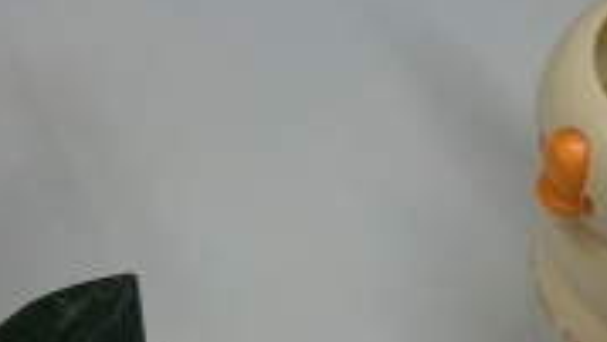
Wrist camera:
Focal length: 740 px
**Question:** How far is pixel (239,269) from me, looking through this camera in centimetres?
**Answer:** roughly 28.4 cm

**Question:** nearer the camera? pixel (289,309) or pixel (215,157)
**Answer:** pixel (289,309)

**Question:** Which of the two, pixel (59,242) or pixel (208,340), is further from the camera?
**Answer:** pixel (59,242)

**Question:** How far away does pixel (191,286) sit from the point where this was shot in centimetres?
**Answer:** roughly 28.3 cm

